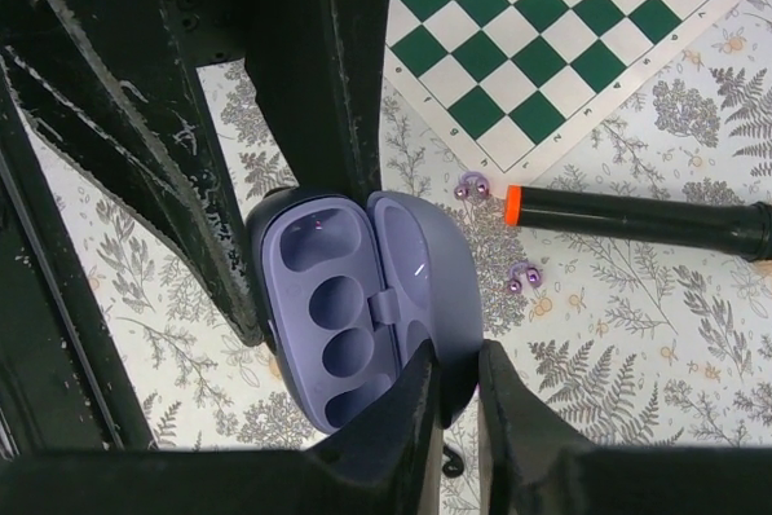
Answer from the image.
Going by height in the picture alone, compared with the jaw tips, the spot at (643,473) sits lower.
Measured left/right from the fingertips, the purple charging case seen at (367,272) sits 0.9 inches to the left.
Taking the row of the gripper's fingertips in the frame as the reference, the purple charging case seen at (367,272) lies above it.
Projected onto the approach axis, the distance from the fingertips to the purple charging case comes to 0.3 inches.
